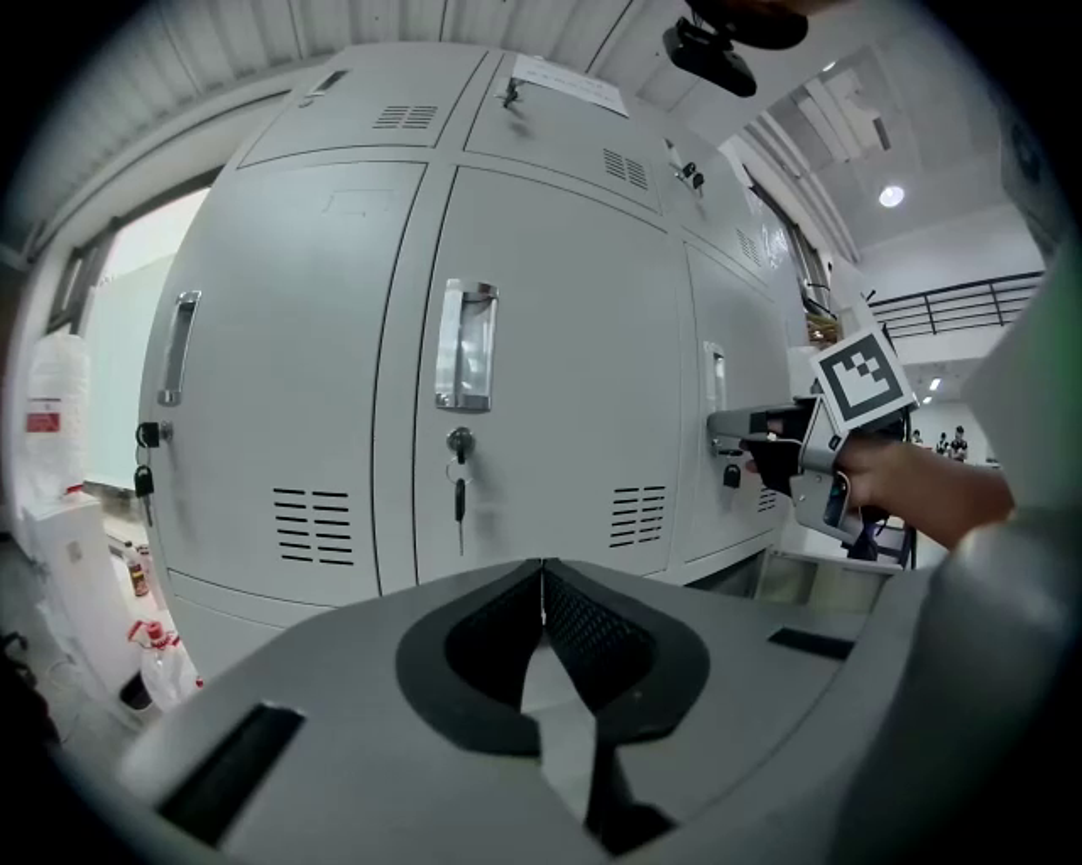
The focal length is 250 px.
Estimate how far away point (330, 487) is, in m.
0.16
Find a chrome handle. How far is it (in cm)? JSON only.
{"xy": [467, 347], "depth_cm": 19.0}
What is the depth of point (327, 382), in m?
0.16
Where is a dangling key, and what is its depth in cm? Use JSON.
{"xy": [460, 497], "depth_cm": 15.7}
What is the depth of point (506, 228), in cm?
19.7
